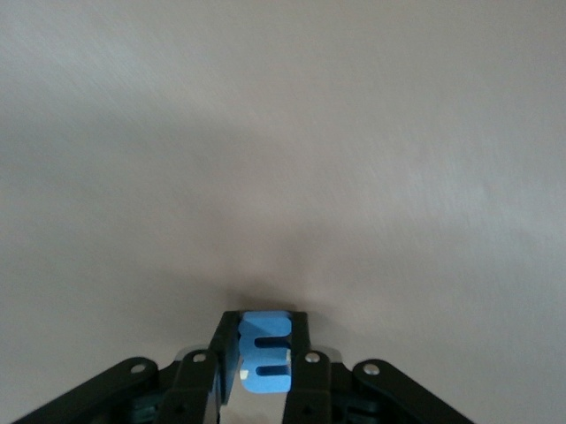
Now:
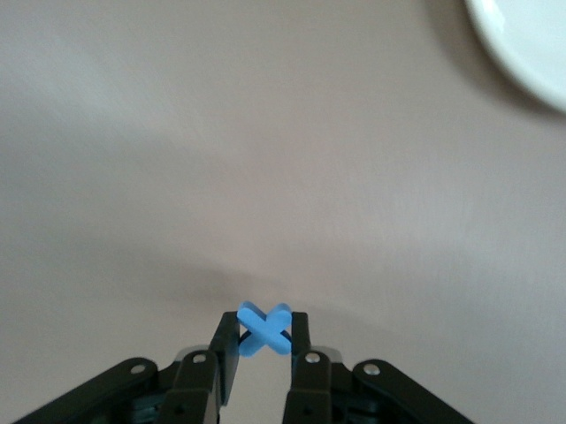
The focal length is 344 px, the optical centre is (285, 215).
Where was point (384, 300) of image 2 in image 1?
[319, 195]
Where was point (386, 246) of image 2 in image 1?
[319, 116]
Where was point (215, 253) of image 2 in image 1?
[82, 128]
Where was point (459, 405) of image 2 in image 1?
[427, 341]
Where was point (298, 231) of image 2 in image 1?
[194, 96]
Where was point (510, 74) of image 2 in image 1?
out of view
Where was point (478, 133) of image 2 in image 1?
out of view
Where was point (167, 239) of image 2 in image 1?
[16, 109]
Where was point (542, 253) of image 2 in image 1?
[551, 126]
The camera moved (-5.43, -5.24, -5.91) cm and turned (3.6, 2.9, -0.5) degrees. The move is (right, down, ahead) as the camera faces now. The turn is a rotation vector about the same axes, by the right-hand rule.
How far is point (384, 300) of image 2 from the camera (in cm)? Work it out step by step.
Match in image 1: (319, 195)
Lens distortion: small
Corrected for the turn = (319, 195) rotated by (-3.6, -2.9, 0.5) degrees = (302, 217)
Parallax in y = 217 - 300 = -83 px
Pixels from centre = 217 - 215 = 2 px
Depth = (focal length * move down - pixels from centre * move ahead) / parallax = (344 * (-5.24) - 2 * (-5.91)) / (-83) = (-1802.56 - (-11.82)) / (-83) = -1790.74 / (-83) = 21.6 cm
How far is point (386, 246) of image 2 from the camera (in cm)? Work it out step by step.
Match in image 1: (319, 116)
Lens distortion: small
Corrected for the turn = (319, 116) rotated by (-3.6, -2.9, 0.5) degrees = (302, 140)
Parallax in y = 140 - 246 = -106 px
Pixels from centre = 140 - 215 = -75 px
Depth = (focal length * move down - pixels from centre * move ahead) / parallax = (344 * (-5.24) - (-75) * (-5.91)) / (-106) = (-1802.56 - 443.25) / (-106) = -2245.81 / (-106) = 21.2 cm
